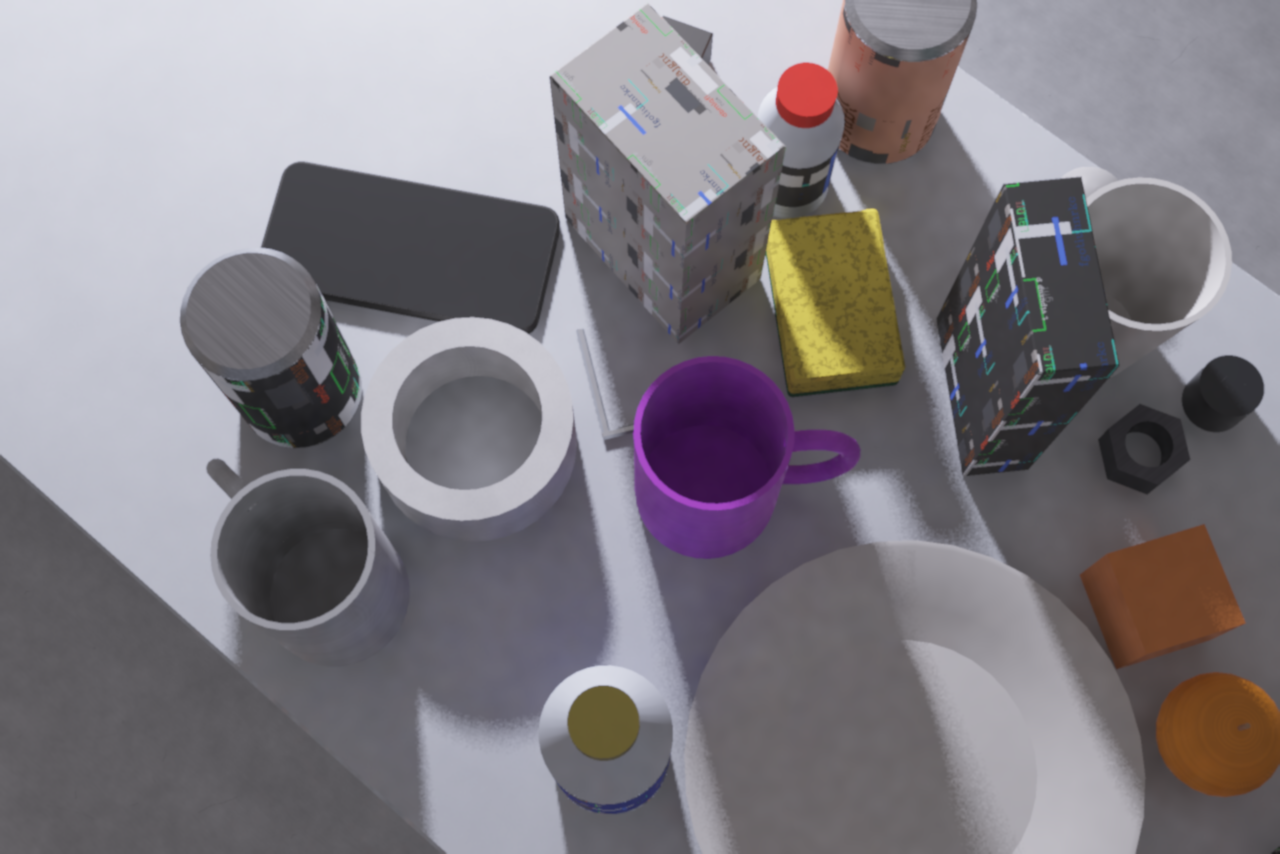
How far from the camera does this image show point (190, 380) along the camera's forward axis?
86.3cm

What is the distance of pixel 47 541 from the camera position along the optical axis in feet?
5.101

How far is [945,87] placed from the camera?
832 millimetres

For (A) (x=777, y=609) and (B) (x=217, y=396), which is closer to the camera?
(A) (x=777, y=609)

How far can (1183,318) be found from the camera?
2.587ft

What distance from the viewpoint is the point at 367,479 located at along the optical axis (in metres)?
0.847

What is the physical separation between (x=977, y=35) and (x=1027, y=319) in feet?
3.620

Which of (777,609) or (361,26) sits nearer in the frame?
(777,609)

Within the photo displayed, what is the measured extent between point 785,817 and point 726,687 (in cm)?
7.0

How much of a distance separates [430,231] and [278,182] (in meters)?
0.094

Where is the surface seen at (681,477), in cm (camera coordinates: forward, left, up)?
(84.3, -2.2, -2.7)

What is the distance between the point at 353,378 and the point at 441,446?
0.059 meters

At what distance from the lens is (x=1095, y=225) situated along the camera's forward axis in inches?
31.66

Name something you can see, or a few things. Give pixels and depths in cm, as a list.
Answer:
- bottle (607, 739): 65.8 cm
- mug (721, 455): 84.6 cm

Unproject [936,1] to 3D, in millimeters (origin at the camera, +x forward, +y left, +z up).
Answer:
(790, -146, 210)

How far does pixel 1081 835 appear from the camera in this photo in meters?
0.781

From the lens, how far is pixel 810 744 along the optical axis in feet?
2.633

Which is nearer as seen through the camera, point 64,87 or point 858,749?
point 858,749
